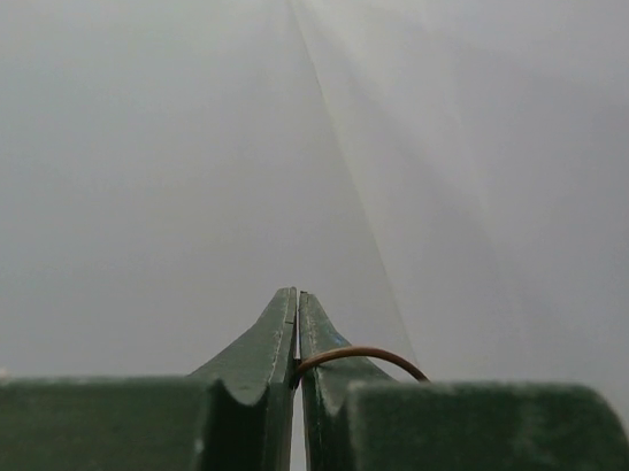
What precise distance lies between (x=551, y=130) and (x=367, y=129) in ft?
1.009

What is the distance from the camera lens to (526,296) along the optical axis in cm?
72.3

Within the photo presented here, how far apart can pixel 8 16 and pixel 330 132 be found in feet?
1.703

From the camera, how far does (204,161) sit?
691 millimetres

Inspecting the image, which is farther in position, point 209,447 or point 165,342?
point 165,342

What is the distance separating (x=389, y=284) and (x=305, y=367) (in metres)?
0.845

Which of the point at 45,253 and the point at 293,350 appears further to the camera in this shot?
the point at 45,253

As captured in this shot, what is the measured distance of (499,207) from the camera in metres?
0.700

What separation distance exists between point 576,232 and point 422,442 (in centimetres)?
70.3

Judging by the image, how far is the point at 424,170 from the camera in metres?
0.768

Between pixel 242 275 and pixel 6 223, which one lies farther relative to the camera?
pixel 242 275

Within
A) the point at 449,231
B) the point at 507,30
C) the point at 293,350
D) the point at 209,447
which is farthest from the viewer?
the point at 449,231

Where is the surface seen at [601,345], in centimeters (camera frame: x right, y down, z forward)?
(42.4, 16.2, 66.6)

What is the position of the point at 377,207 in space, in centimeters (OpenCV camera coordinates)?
(12.0, -5.3, 86.6)

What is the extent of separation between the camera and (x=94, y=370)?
56.1 cm

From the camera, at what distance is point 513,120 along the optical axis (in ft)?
2.096

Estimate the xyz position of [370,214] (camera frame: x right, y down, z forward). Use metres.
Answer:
(0.109, -0.041, 0.884)

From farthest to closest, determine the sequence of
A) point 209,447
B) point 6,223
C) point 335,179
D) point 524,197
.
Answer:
point 335,179 → point 524,197 → point 6,223 → point 209,447

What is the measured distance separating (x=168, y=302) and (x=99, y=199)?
0.169 m

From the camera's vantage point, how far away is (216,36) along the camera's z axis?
28.69 inches

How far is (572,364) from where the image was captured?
0.709 metres

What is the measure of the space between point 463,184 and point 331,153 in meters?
0.254

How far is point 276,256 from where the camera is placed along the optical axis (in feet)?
2.467
